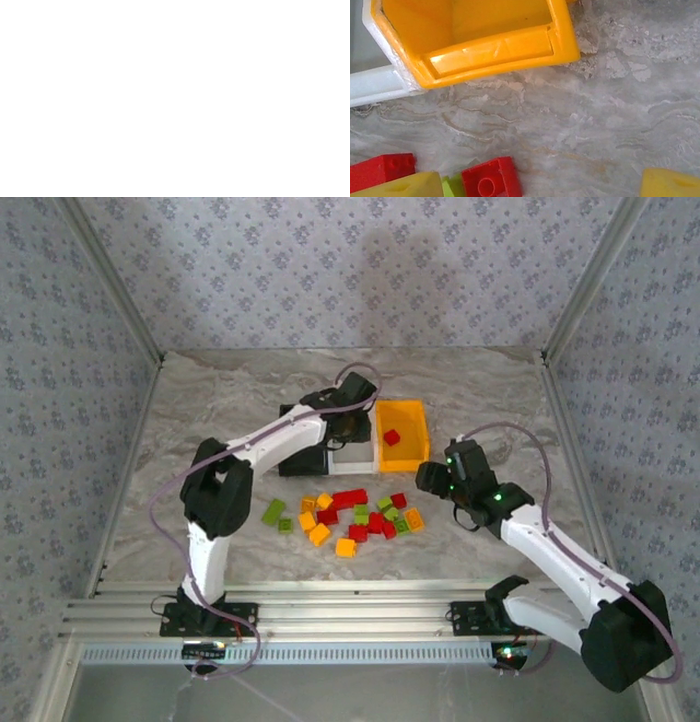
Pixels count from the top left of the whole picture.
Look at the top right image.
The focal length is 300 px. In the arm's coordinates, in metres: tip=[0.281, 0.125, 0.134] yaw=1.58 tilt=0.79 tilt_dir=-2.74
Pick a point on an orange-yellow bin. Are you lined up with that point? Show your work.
Orange-yellow bin: at (492, 50)
Spot straight below the gripper: (606, 168)
Gap right in the picture ≈ -0.060 m
Gap up in the picture ≈ 0.077 m
Picture right, in the arm's axes = (cos(yaw), sin(yaw)) = (cos(1.58), sin(1.58)) = (-0.009, 1.000)
Picture up, in the arm's axes = (-sin(yaw), cos(yaw)) = (-1.000, -0.009)
Move = gap right × picture right + gap up × picture up = -0.060 × (-0.009, 1.000) + 0.077 × (-1.000, -0.009) = (-0.076, -0.061) m
Target = tip + move = (0.281, 0.125) + (-0.076, -0.061) = (0.205, 0.064) m
Length of the move = √((-0.076)² + (-0.061)²) = 0.097 m
Lined up (within 0.02 m)? 0.097 ≥ 0.02, so no
